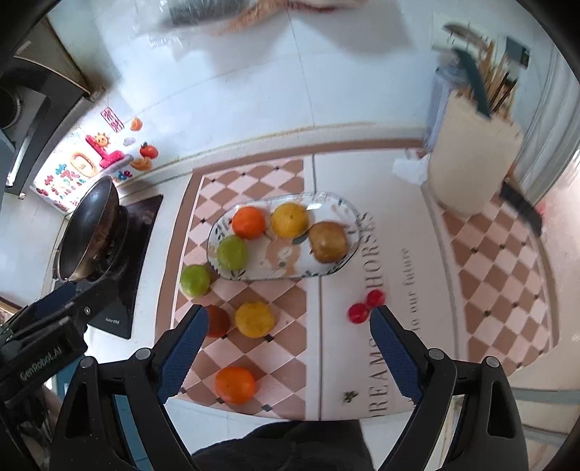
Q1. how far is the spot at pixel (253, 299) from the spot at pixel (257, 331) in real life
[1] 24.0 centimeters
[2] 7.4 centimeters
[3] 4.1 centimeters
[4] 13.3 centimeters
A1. [2] 7.4 centimeters

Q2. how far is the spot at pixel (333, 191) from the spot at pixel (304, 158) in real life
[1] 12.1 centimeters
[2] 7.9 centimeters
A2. [1] 12.1 centimeters

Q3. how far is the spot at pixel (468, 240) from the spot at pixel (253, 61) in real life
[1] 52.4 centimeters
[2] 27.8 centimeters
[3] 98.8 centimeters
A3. [1] 52.4 centimeters

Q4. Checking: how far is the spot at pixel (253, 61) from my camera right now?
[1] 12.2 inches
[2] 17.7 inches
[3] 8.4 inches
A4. [1] 12.2 inches

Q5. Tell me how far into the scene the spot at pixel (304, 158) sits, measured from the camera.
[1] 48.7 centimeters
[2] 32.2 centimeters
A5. [1] 48.7 centimeters

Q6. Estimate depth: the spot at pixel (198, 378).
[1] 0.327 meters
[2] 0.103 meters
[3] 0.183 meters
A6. [1] 0.327 meters

